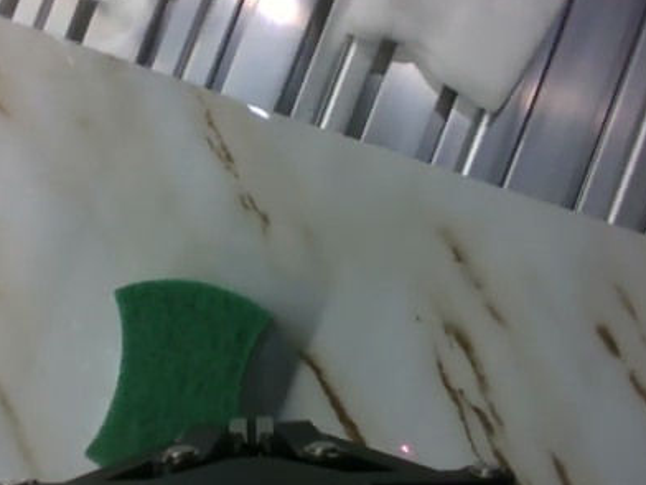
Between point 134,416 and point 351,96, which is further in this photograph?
point 351,96

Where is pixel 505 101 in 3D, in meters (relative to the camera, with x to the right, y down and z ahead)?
(0.092, -0.071, 0.385)

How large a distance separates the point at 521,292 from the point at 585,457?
0.090 m

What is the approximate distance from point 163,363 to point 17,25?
198 mm

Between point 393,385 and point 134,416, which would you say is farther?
point 393,385

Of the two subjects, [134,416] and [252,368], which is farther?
[252,368]

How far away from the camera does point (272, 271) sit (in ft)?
1.292

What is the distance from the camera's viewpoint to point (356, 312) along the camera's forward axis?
1.297ft

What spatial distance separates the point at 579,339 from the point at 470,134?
0.120 metres

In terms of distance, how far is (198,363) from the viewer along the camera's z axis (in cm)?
36.1

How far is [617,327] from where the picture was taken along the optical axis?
40.2cm

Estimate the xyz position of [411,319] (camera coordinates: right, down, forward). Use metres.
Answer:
(0.046, 0.040, 0.396)

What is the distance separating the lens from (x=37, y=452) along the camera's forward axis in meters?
0.385

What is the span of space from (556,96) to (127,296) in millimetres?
247

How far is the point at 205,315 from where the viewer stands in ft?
1.188

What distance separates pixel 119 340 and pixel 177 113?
0.125 meters

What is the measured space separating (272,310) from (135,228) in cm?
8.5

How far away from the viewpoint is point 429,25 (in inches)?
14.87

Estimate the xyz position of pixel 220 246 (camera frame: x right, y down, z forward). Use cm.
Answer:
(-5.5, 0.2, 39.2)

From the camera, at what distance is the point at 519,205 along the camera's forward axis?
1.314 feet

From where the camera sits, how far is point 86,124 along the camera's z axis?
0.389 m
